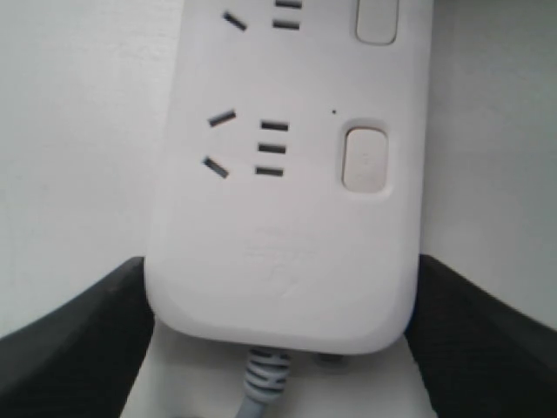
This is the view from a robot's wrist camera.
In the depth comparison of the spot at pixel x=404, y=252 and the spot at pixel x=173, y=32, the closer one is the spot at pixel x=404, y=252.
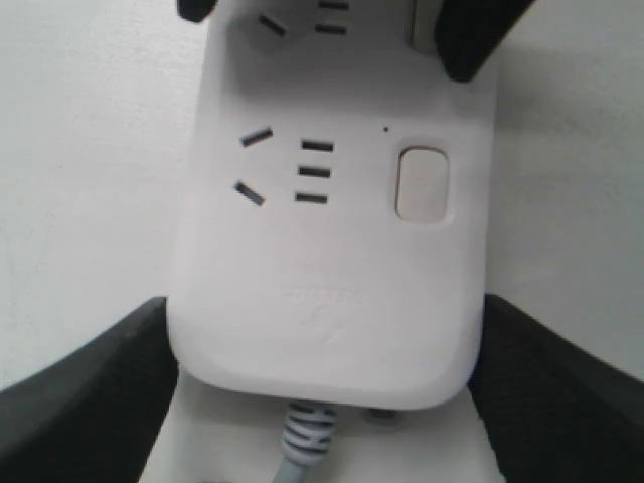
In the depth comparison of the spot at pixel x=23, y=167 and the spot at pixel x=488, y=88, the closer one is the spot at pixel x=488, y=88.
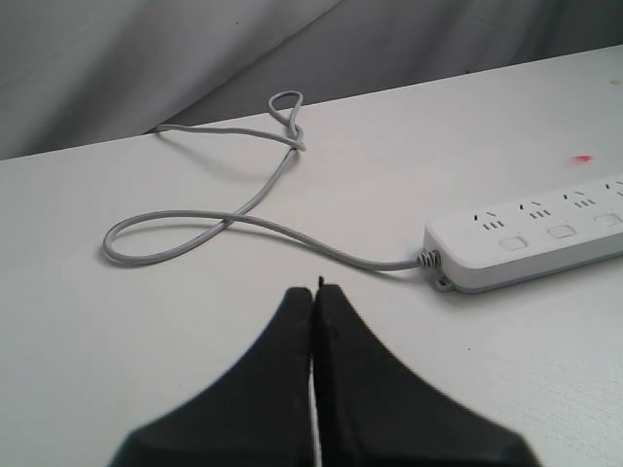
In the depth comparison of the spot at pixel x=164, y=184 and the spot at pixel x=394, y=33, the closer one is the spot at pixel x=164, y=184.
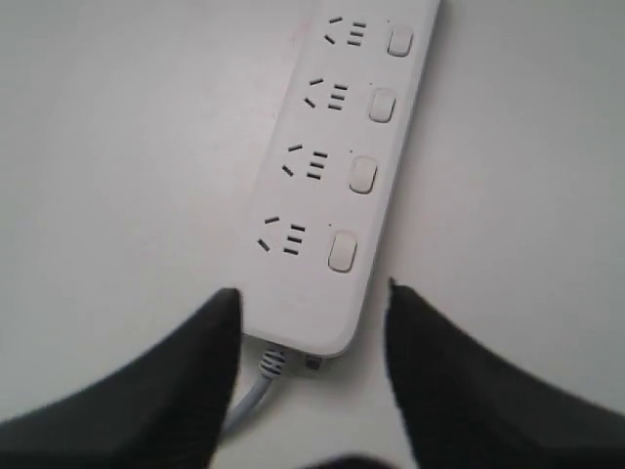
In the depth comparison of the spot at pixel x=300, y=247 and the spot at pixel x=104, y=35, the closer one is the spot at pixel x=300, y=247.
